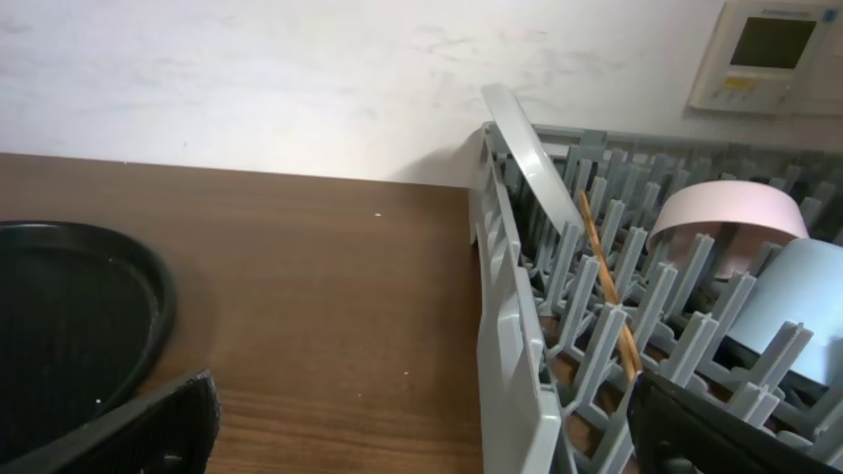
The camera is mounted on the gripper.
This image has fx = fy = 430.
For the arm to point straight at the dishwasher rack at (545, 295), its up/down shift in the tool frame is 13.5 cm down.
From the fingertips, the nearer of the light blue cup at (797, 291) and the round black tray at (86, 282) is the light blue cup.
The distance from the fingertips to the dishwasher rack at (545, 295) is 30.7 cm.
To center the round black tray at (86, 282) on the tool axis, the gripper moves 29.9 cm to the left and 12.5 cm down.
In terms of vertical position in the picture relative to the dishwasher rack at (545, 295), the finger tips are further down.
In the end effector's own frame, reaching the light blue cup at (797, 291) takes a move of 25.1 cm to the right, 7.9 cm down and 17.0 cm forward.
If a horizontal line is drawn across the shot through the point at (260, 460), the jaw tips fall above it.
